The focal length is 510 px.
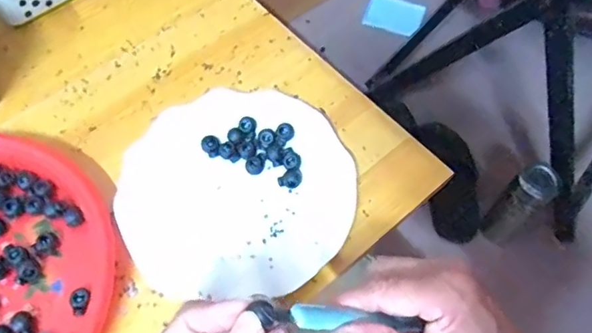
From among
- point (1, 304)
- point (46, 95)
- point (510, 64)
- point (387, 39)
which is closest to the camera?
point (1, 304)

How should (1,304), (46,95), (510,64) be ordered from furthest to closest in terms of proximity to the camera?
(510,64), (46,95), (1,304)

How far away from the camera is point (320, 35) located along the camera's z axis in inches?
51.86

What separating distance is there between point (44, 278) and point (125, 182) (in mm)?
92

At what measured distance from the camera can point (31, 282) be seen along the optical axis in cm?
38.0

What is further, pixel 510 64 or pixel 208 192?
pixel 510 64

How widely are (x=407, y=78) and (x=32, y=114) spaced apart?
2.992ft

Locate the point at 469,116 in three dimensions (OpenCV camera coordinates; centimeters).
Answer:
(38.7, -11.1, 114.3)

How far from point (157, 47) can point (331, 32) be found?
34.12 inches

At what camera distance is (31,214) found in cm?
40.5

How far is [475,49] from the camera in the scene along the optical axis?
1.051 meters

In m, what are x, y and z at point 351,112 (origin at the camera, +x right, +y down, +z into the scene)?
(0.051, -0.049, 0.468)

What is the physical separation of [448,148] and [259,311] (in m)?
0.905

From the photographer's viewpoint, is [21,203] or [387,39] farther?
[387,39]

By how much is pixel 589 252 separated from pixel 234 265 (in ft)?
2.778

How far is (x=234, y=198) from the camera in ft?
1.382

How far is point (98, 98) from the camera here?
1.561ft

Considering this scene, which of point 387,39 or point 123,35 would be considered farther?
point 387,39

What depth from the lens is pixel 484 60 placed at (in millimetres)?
1061

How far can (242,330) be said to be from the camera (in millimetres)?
260

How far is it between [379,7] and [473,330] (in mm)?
1057

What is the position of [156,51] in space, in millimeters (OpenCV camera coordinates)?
(-137, -112, 501)

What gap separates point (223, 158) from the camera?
1.423ft
